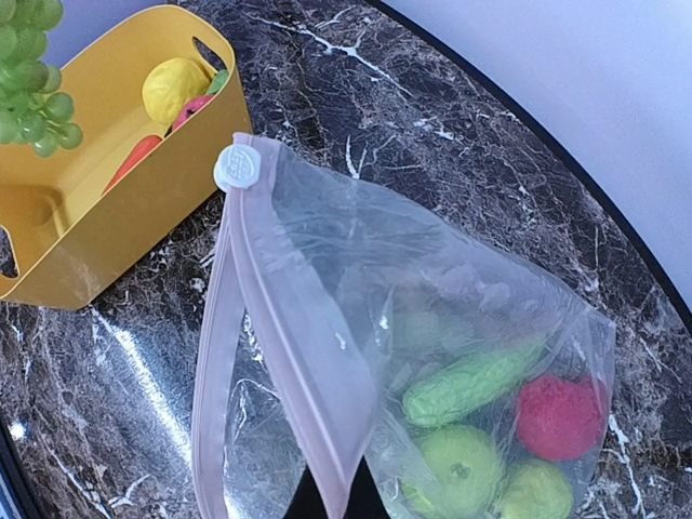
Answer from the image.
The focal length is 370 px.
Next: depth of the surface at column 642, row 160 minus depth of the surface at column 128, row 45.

Approx. -5.0 cm

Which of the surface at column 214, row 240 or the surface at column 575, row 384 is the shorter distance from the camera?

The surface at column 575, row 384

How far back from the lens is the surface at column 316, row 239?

Approx. 30.6 cm

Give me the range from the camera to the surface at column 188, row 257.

Approx. 33.6 cm

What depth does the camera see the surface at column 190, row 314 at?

Approx. 32.0 cm

